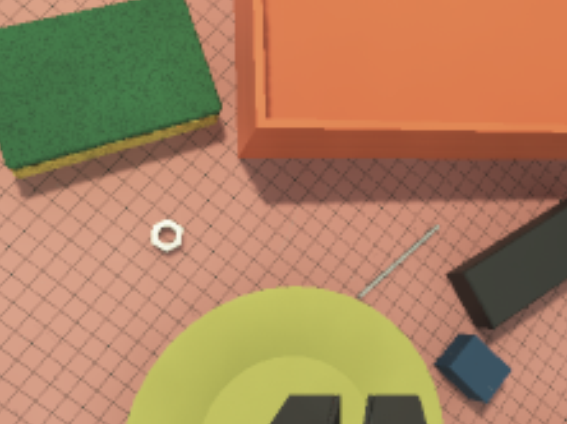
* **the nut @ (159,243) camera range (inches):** 15
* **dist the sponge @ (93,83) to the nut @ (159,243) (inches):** 3
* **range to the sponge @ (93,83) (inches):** 14
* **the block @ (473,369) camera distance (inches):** 15
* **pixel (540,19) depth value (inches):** 17
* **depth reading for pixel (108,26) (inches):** 14
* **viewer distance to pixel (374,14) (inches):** 16
